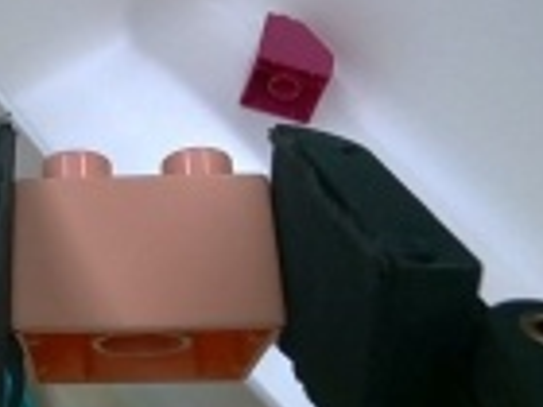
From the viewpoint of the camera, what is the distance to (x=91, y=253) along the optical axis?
98 millimetres

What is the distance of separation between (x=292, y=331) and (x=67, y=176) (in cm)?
3.4

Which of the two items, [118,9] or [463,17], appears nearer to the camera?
[463,17]

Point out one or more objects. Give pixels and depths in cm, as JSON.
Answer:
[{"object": "magenta brick", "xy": [288, 67], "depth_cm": 35.6}, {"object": "orange brick", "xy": [145, 269], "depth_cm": 9.9}]

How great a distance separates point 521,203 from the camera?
1.152 feet

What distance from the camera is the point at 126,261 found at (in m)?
0.099

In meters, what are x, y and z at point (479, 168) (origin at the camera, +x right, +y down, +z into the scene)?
(0.078, -0.015, 0.359)

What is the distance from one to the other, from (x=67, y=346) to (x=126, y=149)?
0.264 metres

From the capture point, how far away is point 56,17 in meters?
0.352

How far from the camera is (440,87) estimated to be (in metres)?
0.351

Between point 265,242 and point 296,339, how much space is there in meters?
0.013

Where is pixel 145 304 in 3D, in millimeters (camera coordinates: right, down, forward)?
(-15, 11, 97)

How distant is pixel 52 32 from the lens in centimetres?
35.5

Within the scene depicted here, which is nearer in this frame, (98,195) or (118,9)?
(98,195)

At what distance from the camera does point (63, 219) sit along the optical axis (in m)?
0.101

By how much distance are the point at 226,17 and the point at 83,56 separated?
0.234 ft

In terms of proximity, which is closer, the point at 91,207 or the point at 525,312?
the point at 525,312

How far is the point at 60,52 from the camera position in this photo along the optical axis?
366 millimetres
